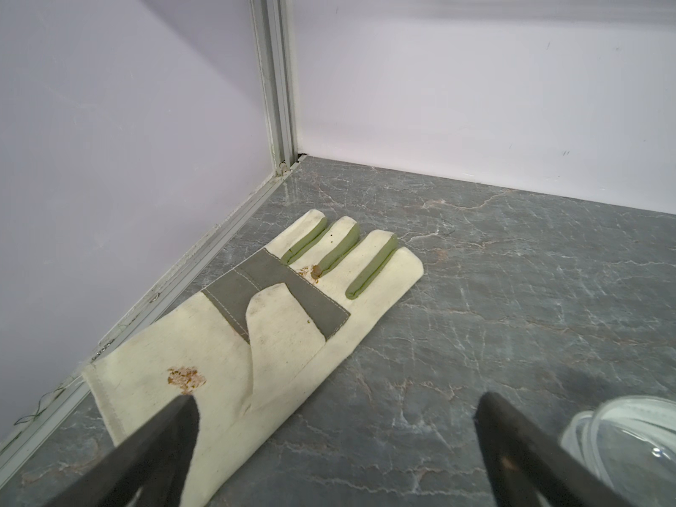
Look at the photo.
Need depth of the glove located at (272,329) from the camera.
22.2 centimetres

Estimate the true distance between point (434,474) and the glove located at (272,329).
13.6 centimetres

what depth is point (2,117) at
18.2 centimetres

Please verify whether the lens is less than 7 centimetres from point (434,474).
nope

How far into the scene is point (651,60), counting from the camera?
30.8 centimetres

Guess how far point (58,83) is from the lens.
20.6 centimetres

